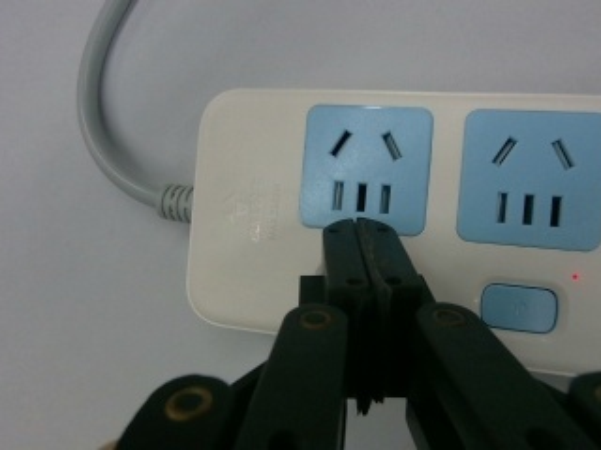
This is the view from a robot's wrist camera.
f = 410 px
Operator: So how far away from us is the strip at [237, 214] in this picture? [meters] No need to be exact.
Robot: 0.12 m
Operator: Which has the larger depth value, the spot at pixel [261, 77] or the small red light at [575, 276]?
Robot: the spot at pixel [261, 77]
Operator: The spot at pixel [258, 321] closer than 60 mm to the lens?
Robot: no
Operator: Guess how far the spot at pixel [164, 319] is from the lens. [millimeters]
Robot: 157 mm
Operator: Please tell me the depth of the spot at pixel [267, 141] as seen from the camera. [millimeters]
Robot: 117 mm
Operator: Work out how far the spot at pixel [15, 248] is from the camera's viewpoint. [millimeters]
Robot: 175 mm
